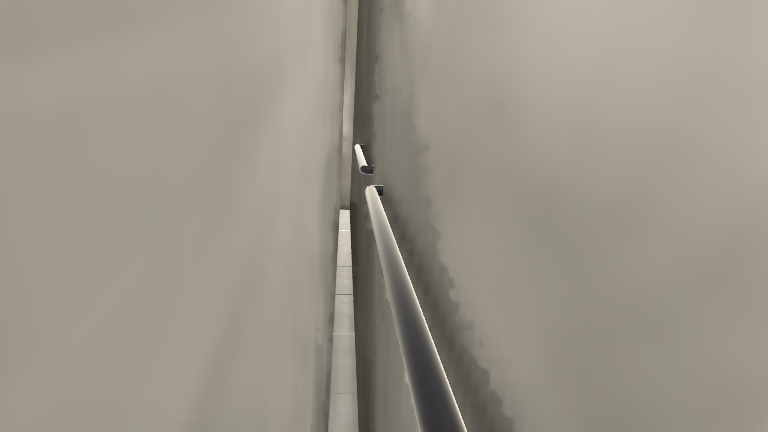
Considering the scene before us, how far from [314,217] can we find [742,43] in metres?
0.221

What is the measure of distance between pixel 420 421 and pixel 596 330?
0.120 m

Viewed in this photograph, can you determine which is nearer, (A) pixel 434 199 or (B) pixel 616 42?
(B) pixel 616 42

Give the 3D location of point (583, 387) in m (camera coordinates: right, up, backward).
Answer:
(0.066, -0.057, -0.130)

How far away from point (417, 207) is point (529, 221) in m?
0.256

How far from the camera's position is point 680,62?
0.317ft

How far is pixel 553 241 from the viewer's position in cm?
15.1

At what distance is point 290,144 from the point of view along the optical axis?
5.18 inches

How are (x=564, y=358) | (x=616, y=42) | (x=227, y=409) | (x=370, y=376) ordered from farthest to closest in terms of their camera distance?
1. (x=370, y=376)
2. (x=564, y=358)
3. (x=616, y=42)
4. (x=227, y=409)

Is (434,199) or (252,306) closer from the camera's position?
(252,306)

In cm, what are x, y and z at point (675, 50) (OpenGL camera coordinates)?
(7.3, 4.2, -9.8)

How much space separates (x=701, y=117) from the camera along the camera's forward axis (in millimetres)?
90

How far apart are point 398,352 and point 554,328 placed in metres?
0.398

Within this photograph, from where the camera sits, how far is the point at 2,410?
21mm

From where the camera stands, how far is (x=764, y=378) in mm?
75

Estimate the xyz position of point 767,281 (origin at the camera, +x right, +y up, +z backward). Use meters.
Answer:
(0.074, -0.013, -0.075)

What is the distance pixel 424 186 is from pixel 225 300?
1.115 feet

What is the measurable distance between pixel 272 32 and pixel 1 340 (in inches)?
3.47

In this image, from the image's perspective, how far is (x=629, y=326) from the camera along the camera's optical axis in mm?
110

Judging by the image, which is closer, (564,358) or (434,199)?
(564,358)

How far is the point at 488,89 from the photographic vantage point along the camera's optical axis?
226 mm

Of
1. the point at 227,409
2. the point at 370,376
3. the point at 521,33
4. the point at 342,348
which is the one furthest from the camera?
the point at 342,348

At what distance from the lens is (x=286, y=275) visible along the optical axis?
133 millimetres
